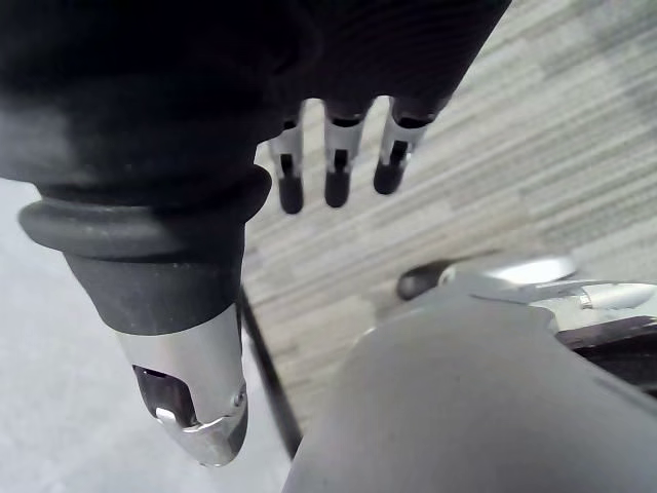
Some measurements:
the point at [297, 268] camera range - 63.8 centimeters
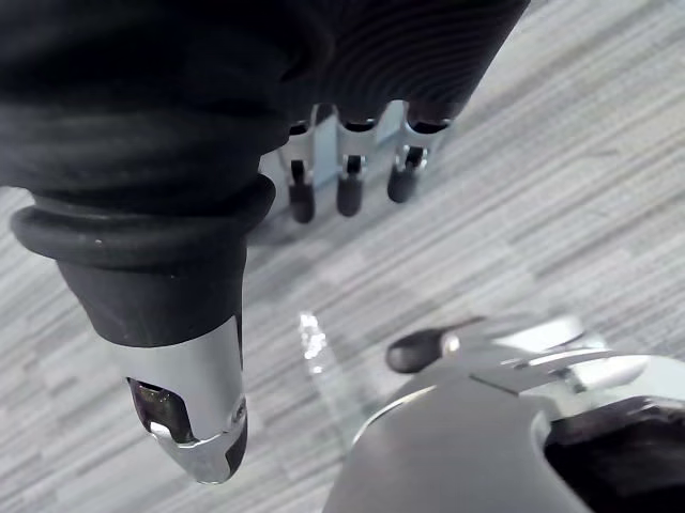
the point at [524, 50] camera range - 54.4 centimeters
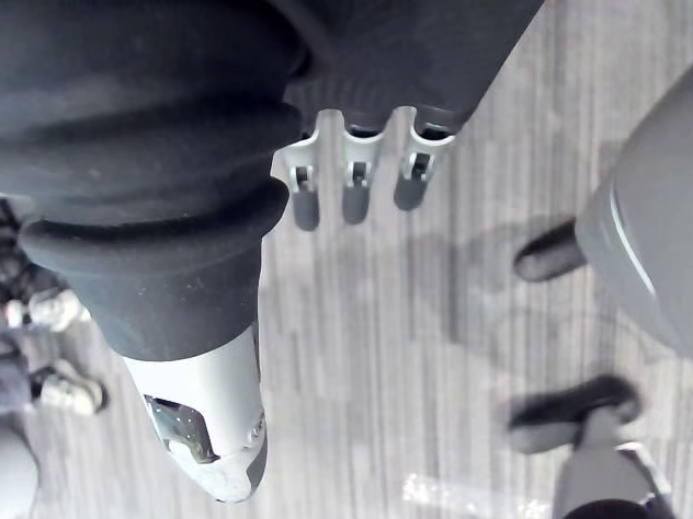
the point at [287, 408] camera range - 69.2 centimeters
